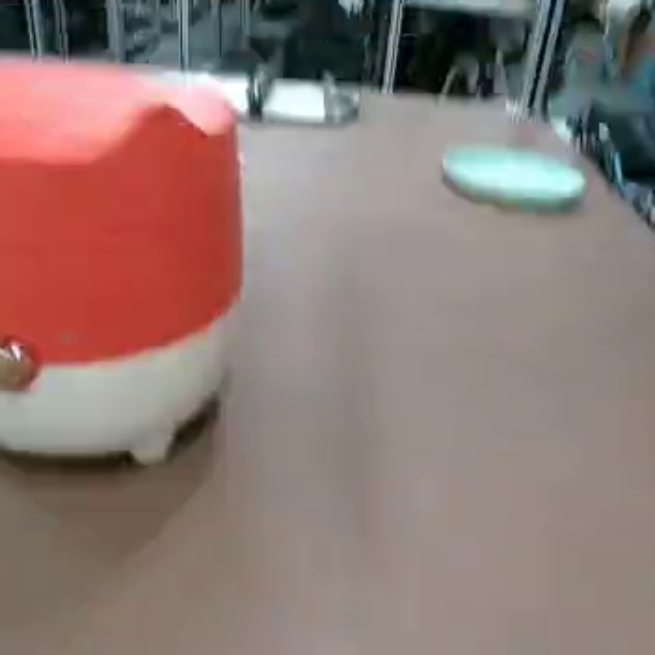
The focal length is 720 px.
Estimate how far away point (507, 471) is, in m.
0.43
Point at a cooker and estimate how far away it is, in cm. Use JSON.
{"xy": [43, 255], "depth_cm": 30.2}
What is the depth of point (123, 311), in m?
0.33
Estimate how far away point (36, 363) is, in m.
0.33
